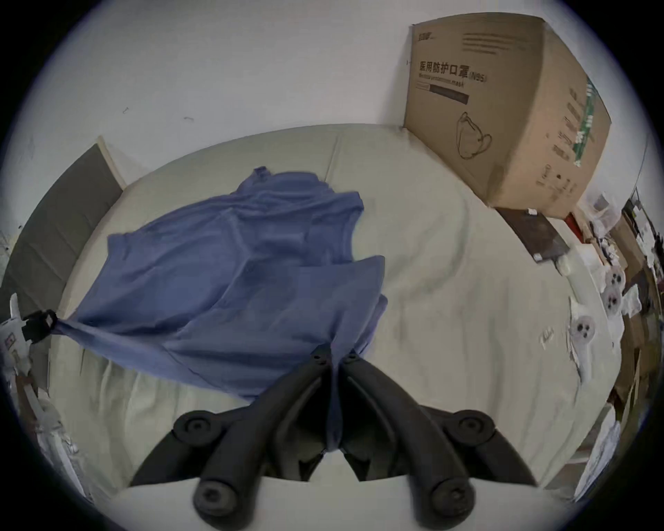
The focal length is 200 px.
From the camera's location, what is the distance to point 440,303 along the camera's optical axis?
0.220 meters

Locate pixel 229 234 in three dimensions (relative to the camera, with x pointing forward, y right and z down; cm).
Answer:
(28.2, -16.2, -4.9)

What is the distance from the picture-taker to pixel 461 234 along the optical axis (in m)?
0.287

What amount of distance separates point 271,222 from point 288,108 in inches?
25.57

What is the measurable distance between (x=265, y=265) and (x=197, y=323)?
116 millimetres

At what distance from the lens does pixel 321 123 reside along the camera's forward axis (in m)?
0.678

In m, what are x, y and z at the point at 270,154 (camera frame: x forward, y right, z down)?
(0.494, -0.178, -0.324)

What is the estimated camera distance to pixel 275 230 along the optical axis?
0.282 metres

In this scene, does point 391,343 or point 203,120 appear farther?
point 203,120

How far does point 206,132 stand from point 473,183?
1.005m

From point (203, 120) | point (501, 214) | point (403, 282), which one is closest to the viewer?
point (403, 282)

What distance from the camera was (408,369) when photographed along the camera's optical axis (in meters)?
0.178

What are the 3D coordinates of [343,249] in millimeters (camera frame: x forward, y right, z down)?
(258, 16, -22)

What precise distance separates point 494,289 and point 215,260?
0.417m

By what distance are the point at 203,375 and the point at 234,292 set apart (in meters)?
0.108

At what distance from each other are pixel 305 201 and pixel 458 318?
11.39 inches

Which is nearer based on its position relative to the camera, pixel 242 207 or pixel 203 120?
pixel 242 207

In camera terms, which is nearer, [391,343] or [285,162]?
[391,343]

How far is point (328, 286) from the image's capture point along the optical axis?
0.213 m

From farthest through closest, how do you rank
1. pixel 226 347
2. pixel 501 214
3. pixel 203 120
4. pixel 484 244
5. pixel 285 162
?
pixel 203 120
pixel 285 162
pixel 501 214
pixel 484 244
pixel 226 347

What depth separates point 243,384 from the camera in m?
0.161

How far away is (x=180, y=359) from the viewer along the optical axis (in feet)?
0.577

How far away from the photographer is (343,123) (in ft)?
2.203
